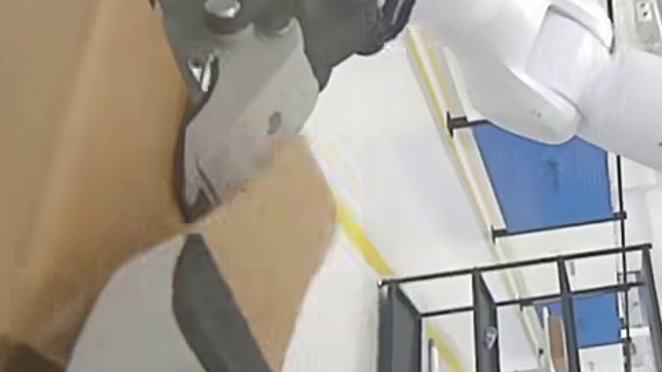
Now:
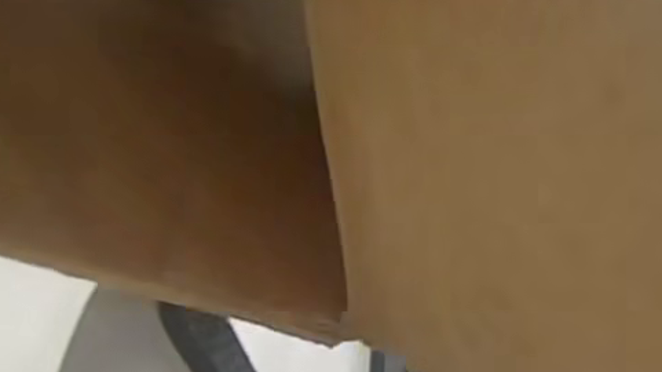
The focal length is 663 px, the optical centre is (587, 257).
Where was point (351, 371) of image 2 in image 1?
[359, 346]
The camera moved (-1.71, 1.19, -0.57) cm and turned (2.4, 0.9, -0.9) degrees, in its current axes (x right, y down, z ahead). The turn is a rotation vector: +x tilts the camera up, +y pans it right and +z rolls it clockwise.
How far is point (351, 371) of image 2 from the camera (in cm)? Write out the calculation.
Same point in image 1: (359, 346)
Lens distortion: small
Corrected for the turn = (359, 346) rotated by (-2.4, -0.9, 0.9) degrees = (344, 371)
Shift in x = 344 − 351 = -7 px, too small to triangulate
Depth by eye ≈ 237.7 cm
